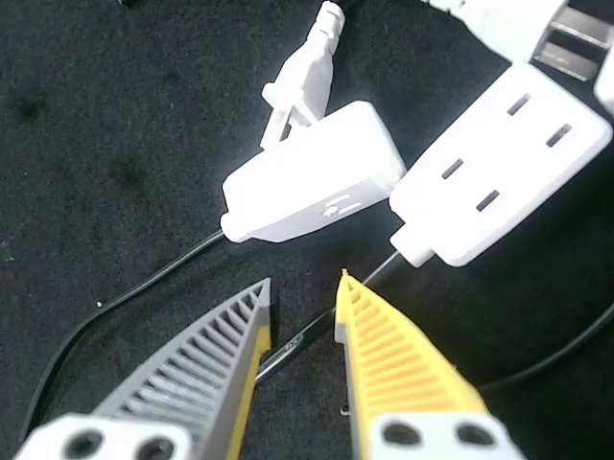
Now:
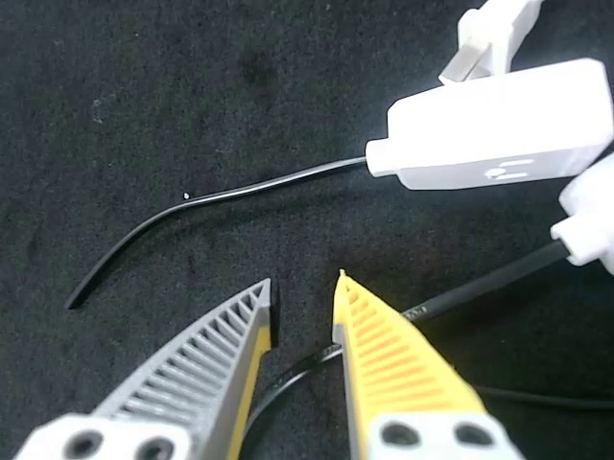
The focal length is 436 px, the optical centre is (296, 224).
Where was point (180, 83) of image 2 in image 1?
[71, 205]
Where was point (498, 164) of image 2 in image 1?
[324, 205]
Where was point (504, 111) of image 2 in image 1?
[308, 163]
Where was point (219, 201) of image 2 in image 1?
[129, 299]
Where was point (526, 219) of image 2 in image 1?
[380, 239]
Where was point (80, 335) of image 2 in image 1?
out of view
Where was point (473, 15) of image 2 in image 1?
[272, 86]
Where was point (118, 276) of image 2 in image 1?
[61, 395]
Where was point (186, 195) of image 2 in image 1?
[99, 304]
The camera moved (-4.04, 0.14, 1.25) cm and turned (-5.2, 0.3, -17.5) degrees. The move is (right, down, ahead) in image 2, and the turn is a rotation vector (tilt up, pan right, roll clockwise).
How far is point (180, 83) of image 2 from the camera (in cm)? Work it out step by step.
Match in image 1: (71, 205)
Lens distortion: small
Corrected for the turn = (71, 205) rotated by (5.2, -0.3, 17.5) degrees = (87, 97)
Disparity in x = 87 - 180 = -93 px
Pixels from centre = 87 - 296 = -209 px
Depth = (focal length × move right - pixels from centre × move ahead) / disparity = (436 × (-4.04) - (-209) × 1.25) / (-93) = (-1761.44 - (-261.25)) / (-93) = -1500.19 / (-93) = 16.1 cm
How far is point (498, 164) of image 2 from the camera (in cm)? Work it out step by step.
Match in image 1: (324, 205)
Lens distortion: small
Corrected for the turn = (324, 205) rotated by (5.2, -0.3, 17.5) degrees = (332, 175)
Disparity in x = 332 - 498 = -166 px
Pixels from centre = 332 - 296 = 36 px
Depth = (focal length × move right - pixels from centre × move ahead) / disparity = (436 × (-4.04) - 36 × 1.25) / (-166) = (-1761.44 - 45) / (-166) = -1806.44 / (-166) = 10.9 cm
